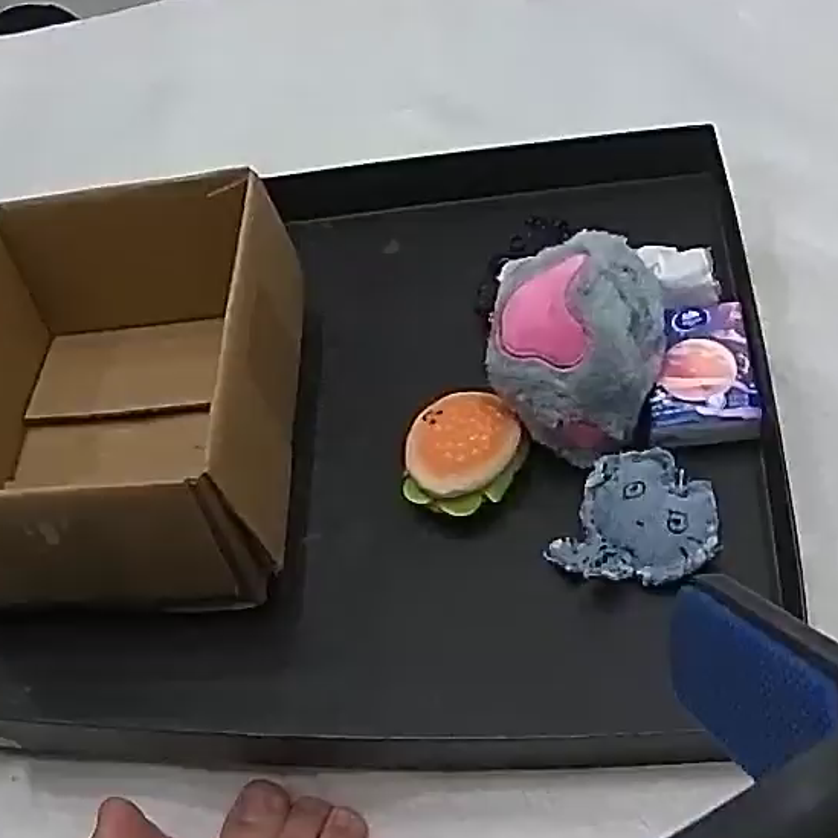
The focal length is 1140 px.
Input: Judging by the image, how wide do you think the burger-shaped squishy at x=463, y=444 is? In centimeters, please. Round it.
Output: 5 cm
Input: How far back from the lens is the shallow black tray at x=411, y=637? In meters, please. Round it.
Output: 0.46 m
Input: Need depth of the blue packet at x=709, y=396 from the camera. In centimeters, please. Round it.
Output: 48 cm
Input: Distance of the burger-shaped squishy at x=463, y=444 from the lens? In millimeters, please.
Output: 496 mm
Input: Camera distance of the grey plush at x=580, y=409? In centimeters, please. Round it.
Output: 47 cm
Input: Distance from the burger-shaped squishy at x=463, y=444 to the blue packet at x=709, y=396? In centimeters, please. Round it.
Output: 11 cm
